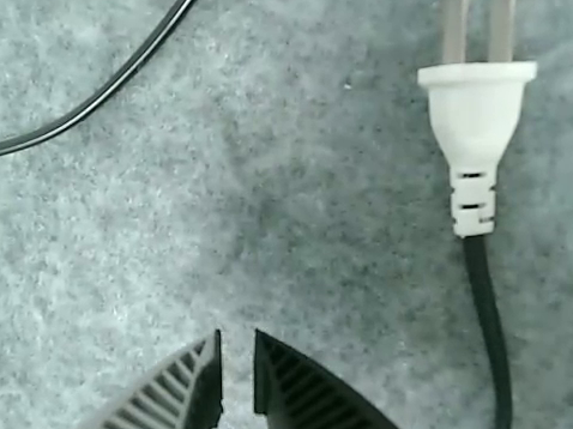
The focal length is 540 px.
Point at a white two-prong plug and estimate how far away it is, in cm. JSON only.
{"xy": [476, 97], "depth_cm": 11.7}
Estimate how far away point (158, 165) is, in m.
0.155
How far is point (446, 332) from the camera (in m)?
0.135
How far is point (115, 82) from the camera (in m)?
0.156
